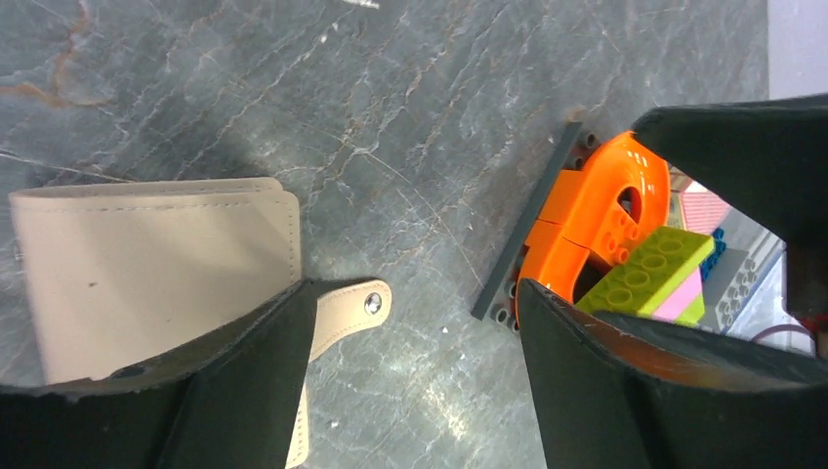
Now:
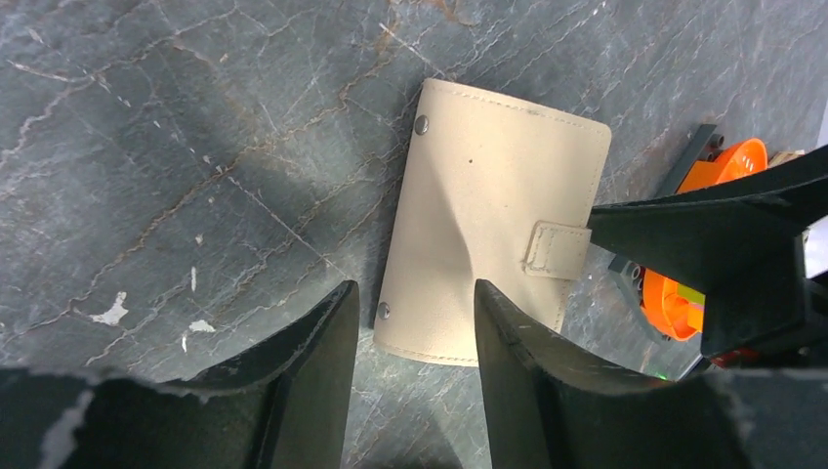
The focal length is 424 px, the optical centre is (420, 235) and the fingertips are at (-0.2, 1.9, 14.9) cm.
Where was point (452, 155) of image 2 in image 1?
[62, 284]
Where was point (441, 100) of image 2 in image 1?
[30, 217]
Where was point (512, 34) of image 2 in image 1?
[181, 97]
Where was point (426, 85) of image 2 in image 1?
[12, 203]
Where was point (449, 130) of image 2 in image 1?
[46, 254]
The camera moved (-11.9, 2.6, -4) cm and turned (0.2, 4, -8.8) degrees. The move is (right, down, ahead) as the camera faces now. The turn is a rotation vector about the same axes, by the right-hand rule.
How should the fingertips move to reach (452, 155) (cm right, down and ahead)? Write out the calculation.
Same point in image 1: (62, 284)
Lens distortion: small
Corrected for the turn = (62, 284) rotated by (-0.2, -4, 8.8) degrees = (4, 227)
Shift in x = 4 - 452 = -448 px
Pixels from centre = 4 - 420 = -416 px
Depth = (focal length × move right - pixels from centre × move ahead) / shift = (424 × (-11.9) - (-416) × (-4)) / (-448) = (-5045.6 - 1664) / (-448) = -6709.6 / (-448) = 15.0 cm
Right of the camera = (x - centre x) × depth / focal length = (452 - 420) × 15.0 / 424 = 1.1 cm
Down from the camera = (y - centre y) × depth / focal length = (155 - 235) × 15.0 / 424 = -2.8 cm
From the fingertips = (right, down, depth) - fingertips = (1.1, -2.8, 15.0) - (-0.2, 1.9, 14.9) = (1.3, -4.7, 0.1) cm
Would closing now pinch that exact spot? no
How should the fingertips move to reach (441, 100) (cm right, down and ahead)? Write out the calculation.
Same point in image 1: (30, 217)
Lens distortion: small
Corrected for the turn = (30, 217) rotated by (-0.2, -4, 8.8) degrees = (-20, 151)
Shift in x = -20 - 441 = -461 px
Pixels from centre = -20 - 420 = -440 px
Depth = (focal length × move right - pixels from centre × move ahead) / shift = (424 × (-11.9) - (-440) × (-4)) / (-461) = (-5045.6 - 1760) / (-461) = -6805.6 / (-461) = 14.8 cm
Right of the camera = (x - centre x) × depth / focal length = (441 - 420) × 14.8 / 424 = 0.7 cm
Down from the camera = (y - centre y) × depth / focal length = (100 - 235) × 14.8 / 424 = -4.7 cm
From the fingertips = (right, down, depth) - fingertips = (0.7, -4.7, 14.8) - (-0.2, 1.9, 14.9) = (0.9, -6.6, -0.1) cm
Would closing now pinch that exact spot? no
